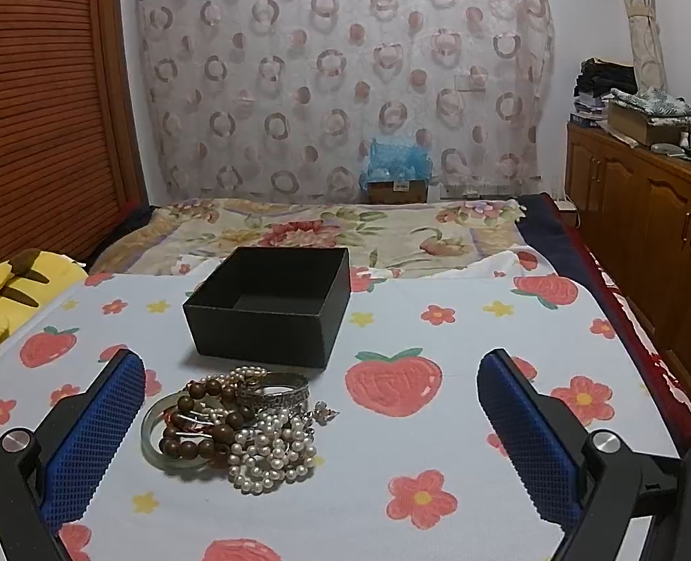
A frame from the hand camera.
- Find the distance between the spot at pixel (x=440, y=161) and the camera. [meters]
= 2.13
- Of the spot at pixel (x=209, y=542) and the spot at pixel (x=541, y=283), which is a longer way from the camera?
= spot at pixel (x=541, y=283)
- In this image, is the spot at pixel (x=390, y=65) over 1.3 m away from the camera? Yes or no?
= Yes
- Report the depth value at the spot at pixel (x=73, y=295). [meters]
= 0.49
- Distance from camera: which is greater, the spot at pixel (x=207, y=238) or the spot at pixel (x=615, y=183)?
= spot at pixel (x=615, y=183)
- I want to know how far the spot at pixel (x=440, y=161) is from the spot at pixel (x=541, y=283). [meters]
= 1.83
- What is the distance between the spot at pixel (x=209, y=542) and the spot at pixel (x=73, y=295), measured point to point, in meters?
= 0.44
